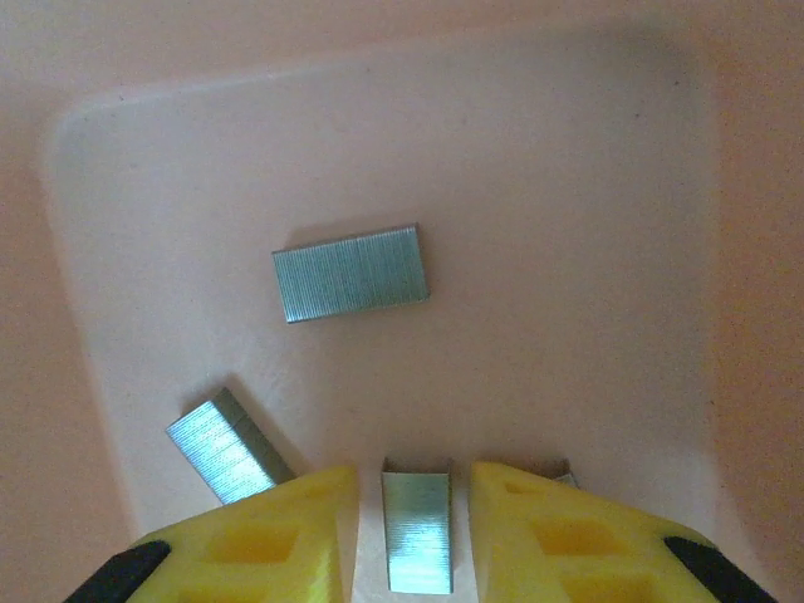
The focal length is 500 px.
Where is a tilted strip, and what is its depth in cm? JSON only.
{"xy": [230, 442], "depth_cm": 9.4}
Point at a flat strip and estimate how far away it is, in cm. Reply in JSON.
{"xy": [351, 274], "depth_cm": 8.5}
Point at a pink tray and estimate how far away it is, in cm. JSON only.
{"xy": [705, 251], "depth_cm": 7.8}
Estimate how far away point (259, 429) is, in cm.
9.6
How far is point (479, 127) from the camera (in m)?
0.079
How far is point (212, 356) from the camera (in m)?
0.094
